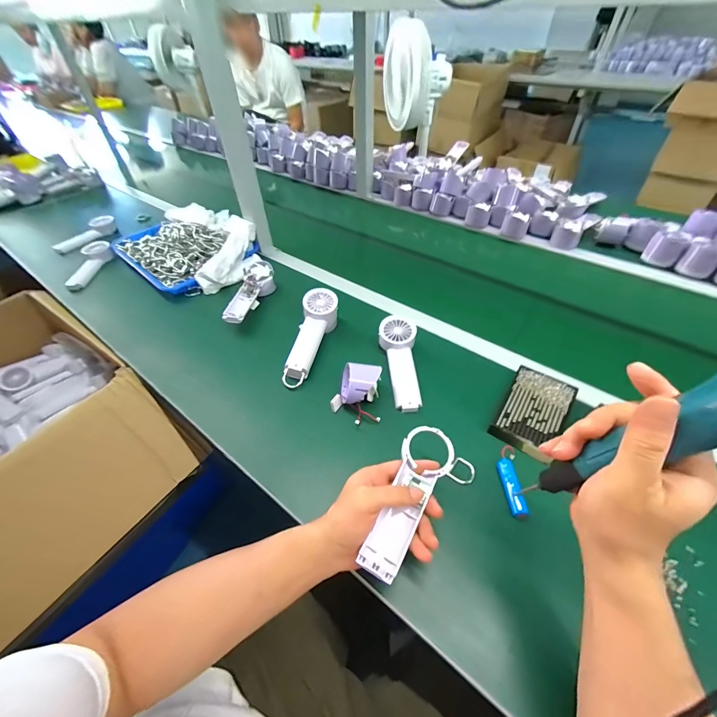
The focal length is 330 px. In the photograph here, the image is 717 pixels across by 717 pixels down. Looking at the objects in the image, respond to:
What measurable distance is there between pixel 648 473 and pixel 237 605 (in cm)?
37.1

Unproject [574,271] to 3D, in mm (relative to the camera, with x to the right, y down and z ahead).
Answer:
(584, -234, 887)

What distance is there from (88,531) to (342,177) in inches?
46.17

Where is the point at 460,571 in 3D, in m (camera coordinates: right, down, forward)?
(0.121, 0.254, 0.392)

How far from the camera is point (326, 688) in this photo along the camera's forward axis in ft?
1.390

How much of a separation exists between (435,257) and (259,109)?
1743mm

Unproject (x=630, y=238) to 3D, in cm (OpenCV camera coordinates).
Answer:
(67.7, -29.9, 81.8)

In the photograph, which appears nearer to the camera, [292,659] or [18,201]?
[292,659]

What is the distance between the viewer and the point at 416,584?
39.0cm

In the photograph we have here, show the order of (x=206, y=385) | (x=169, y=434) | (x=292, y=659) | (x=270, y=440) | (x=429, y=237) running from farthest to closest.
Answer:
(x=429, y=237), (x=270, y=440), (x=206, y=385), (x=169, y=434), (x=292, y=659)

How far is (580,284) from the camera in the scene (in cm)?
91.3

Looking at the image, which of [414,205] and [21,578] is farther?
[414,205]

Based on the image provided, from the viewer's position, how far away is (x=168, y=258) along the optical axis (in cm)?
78.2

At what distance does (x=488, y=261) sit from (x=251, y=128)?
1104mm

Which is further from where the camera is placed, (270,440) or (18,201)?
(18,201)

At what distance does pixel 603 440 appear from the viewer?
0.255 metres

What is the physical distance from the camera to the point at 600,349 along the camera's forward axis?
101.0cm

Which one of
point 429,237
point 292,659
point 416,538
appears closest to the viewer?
point 416,538

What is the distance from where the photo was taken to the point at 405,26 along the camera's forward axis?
45.92 inches

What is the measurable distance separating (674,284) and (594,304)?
0.667ft

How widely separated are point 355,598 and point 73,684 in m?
0.428

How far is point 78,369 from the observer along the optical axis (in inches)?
31.46

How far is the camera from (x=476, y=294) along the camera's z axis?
1.180 metres
